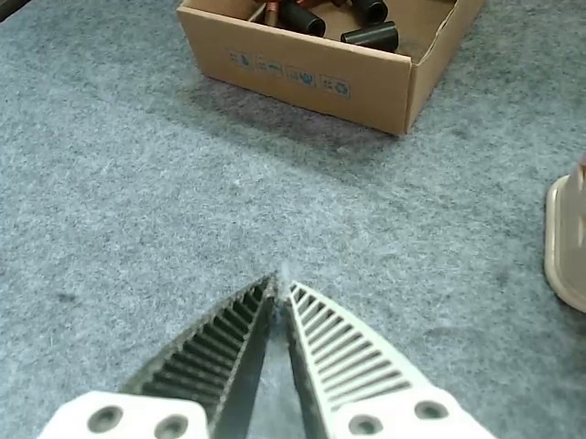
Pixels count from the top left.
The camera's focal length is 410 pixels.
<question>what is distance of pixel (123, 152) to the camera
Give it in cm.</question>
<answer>about 26.5 cm</answer>
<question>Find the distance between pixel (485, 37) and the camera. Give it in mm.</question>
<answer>about 272 mm</answer>
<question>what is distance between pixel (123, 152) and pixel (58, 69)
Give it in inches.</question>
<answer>about 4.7 in</answer>
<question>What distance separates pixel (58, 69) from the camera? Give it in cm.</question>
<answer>about 32.4 cm</answer>
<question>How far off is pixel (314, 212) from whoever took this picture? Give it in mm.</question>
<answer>about 220 mm</answer>
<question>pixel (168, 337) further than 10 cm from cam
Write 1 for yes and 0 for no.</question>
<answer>1</answer>
